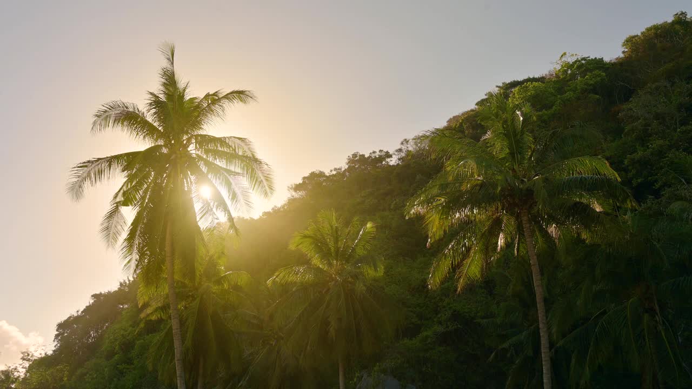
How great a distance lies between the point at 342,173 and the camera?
164ft

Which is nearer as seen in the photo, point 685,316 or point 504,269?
point 685,316

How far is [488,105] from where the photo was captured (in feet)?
51.8

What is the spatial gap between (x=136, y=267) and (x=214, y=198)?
9.28ft

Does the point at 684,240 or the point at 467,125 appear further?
the point at 467,125

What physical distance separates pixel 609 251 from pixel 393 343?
13103 mm

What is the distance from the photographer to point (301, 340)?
2020 cm

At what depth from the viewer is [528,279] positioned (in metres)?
23.5

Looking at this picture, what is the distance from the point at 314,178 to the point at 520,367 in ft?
99.5

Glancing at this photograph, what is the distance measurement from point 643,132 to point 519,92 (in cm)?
1145

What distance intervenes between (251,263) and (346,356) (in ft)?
54.8

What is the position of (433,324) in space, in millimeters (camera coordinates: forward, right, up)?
(27266, 4695, -6977)

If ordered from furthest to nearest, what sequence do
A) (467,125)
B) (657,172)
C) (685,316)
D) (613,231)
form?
(467,125) → (657,172) → (685,316) → (613,231)

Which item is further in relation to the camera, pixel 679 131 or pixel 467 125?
pixel 467 125

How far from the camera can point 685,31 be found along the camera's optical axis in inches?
1523

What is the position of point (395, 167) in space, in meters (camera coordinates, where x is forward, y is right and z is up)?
(46.09, 4.47, 2.47)

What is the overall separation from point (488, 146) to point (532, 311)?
1243cm

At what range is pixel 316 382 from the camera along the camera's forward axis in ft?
77.0

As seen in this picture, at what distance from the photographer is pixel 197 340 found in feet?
59.5

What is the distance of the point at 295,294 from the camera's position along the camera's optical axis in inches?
816

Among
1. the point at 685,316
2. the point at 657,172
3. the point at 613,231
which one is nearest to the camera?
the point at 613,231

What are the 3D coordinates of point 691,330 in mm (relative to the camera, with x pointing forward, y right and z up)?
(19031, 12896, -5072)

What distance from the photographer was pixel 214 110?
1502 cm
